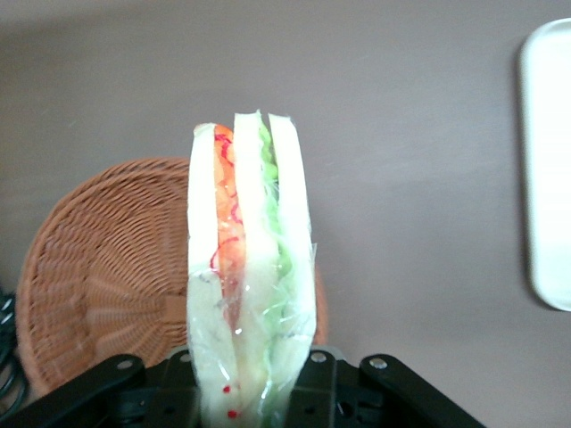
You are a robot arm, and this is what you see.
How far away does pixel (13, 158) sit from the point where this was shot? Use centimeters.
38.4 centimeters
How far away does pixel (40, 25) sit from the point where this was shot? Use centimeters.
37.9 centimeters
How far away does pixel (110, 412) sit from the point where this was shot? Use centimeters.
10.1 centimeters
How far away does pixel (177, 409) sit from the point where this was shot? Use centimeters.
8.6 centimeters
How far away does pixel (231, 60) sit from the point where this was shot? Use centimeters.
35.6 centimeters
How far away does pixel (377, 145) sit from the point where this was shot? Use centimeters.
34.1 centimeters
